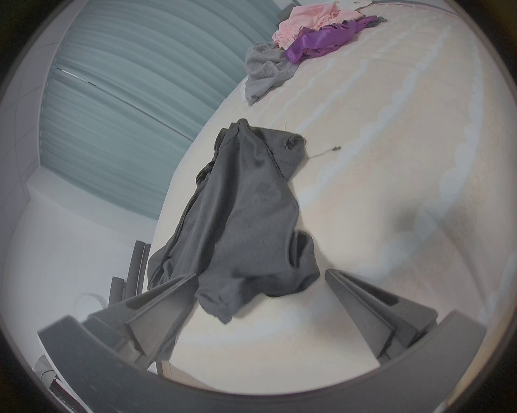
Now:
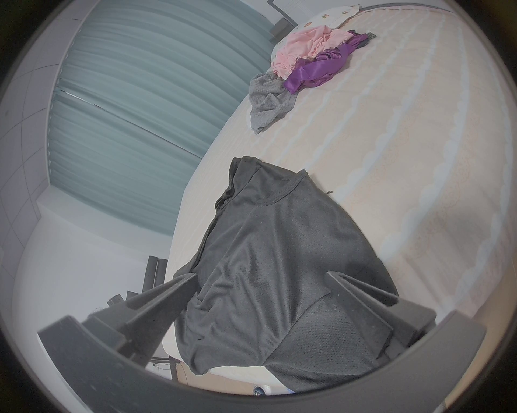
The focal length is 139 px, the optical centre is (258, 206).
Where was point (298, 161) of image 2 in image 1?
[294, 120]
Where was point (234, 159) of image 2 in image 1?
[222, 130]
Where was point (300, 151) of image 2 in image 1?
[297, 111]
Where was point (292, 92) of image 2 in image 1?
[293, 62]
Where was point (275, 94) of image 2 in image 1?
[273, 62]
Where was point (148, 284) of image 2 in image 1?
[133, 270]
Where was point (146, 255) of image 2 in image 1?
[133, 239]
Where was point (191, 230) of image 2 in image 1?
[173, 210]
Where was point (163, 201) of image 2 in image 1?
[152, 184]
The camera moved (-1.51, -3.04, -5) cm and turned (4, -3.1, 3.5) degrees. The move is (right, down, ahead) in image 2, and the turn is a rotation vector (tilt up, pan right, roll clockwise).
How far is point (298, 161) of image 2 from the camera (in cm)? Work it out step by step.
In image 1: (294, 120)
Lens distortion: too large to triangulate
Depth by eye ≈ 22.0 cm
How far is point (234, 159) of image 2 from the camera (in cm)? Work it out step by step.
In image 1: (222, 130)
Lens distortion: too large to triangulate
Depth by eye ≈ 39.0 cm
